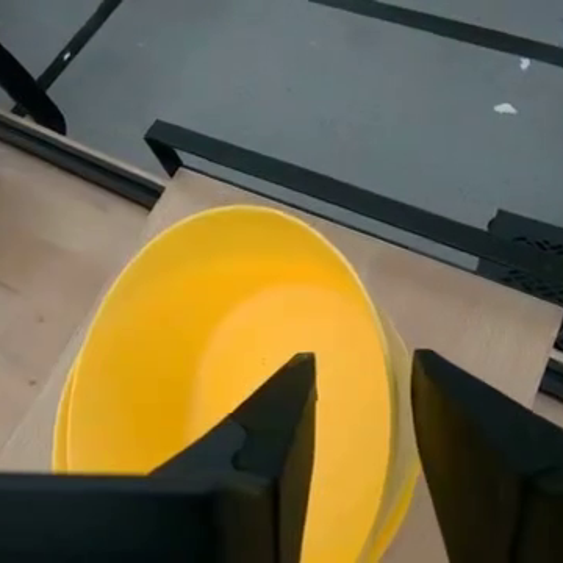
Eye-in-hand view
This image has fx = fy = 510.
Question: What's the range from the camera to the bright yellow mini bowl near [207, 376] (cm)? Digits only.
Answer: 17.1

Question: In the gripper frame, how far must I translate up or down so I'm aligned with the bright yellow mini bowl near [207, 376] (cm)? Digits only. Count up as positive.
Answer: -3.3

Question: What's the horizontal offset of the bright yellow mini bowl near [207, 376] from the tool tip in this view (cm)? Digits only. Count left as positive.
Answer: 4.6

